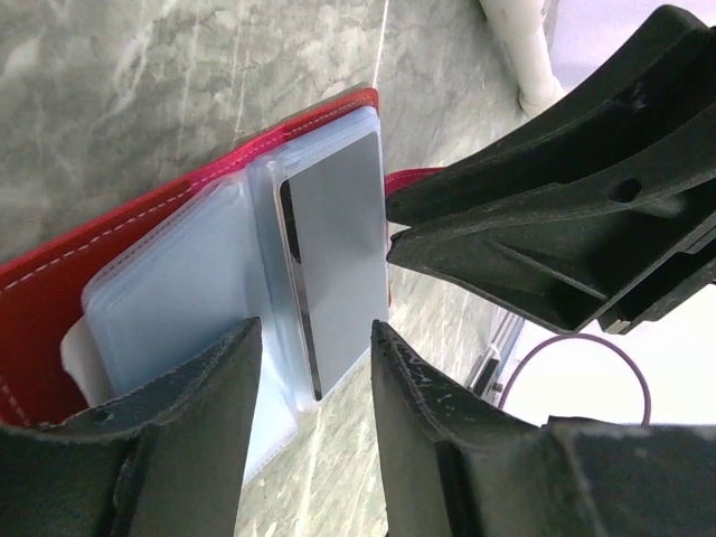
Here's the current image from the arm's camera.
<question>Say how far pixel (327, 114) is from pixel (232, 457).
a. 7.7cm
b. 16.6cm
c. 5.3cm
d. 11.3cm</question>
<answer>d</answer>
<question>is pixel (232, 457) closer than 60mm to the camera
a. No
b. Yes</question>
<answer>a</answer>
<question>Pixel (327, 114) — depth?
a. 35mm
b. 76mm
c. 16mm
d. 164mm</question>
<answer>d</answer>
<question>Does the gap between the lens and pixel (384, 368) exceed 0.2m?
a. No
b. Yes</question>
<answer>a</answer>
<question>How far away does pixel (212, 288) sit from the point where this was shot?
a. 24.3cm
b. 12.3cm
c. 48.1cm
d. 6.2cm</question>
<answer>b</answer>
